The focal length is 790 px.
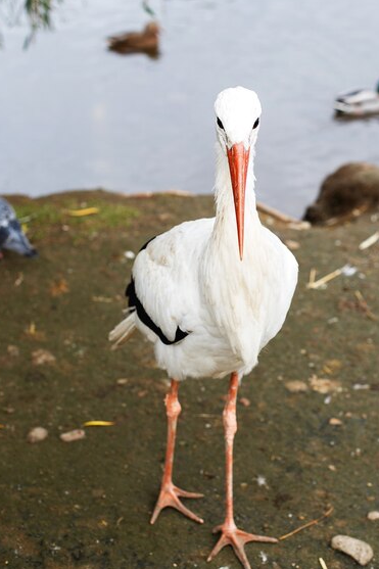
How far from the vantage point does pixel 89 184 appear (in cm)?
1059

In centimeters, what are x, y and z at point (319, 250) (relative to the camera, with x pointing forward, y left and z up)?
(693, -113, 29)

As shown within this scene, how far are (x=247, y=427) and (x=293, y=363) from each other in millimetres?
744

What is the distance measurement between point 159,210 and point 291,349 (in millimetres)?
2622

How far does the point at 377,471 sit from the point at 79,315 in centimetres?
257

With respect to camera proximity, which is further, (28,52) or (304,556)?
(28,52)

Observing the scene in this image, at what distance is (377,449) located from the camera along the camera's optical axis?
475 cm

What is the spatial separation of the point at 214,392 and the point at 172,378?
1.04 meters

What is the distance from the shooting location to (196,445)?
191 inches

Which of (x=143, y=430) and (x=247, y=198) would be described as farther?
(x=143, y=430)

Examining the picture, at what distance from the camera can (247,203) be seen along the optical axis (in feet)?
11.1

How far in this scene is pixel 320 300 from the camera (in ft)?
20.4

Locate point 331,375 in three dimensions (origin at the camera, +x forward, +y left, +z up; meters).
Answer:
(5.40, -0.97, -0.62)

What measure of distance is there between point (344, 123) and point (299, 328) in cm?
745

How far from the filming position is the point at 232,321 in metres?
3.55

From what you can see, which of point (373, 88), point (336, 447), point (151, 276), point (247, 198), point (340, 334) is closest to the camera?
point (247, 198)

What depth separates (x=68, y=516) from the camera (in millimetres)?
4254

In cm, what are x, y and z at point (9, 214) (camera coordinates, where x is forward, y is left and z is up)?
(679, 154, 60)

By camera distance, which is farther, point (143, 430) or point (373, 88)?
point (373, 88)

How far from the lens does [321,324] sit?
5930 mm

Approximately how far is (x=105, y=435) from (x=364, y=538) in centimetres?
165

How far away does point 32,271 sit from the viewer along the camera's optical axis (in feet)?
21.6

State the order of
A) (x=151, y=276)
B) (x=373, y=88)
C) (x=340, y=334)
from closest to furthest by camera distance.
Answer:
(x=151, y=276) → (x=340, y=334) → (x=373, y=88)
